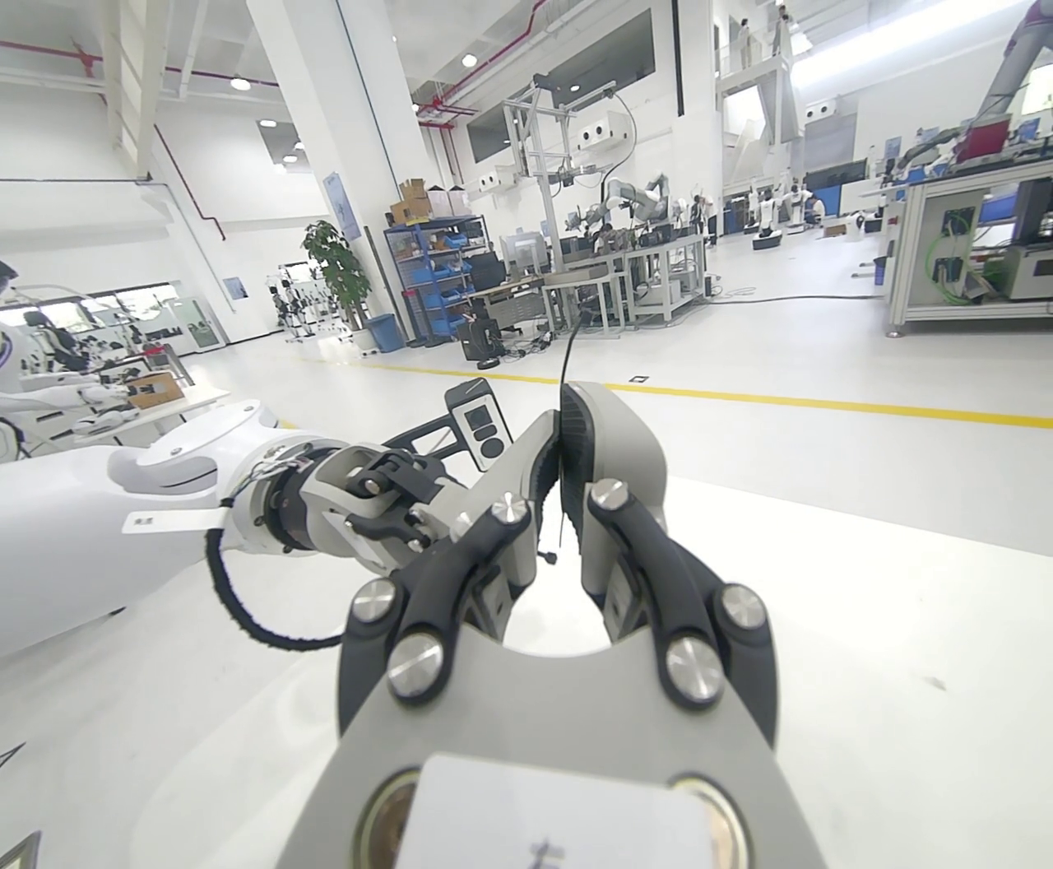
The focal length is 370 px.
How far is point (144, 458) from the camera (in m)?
0.236
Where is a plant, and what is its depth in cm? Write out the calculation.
Pixel: (327, 245)
Edges: (326, 283), (359, 261)
Size in the image = √((359 − 326)² + (283 − 261)²) = 40 px
Physical size ≈ 54.3 cm
Distance = focal length × physical size ÷ size in the image = 370 × 54.3 ÷ 40 = 502.3 cm
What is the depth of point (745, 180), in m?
5.720
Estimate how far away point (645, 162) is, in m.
5.955
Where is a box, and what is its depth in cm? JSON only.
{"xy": [151, 390], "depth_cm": 195.2}
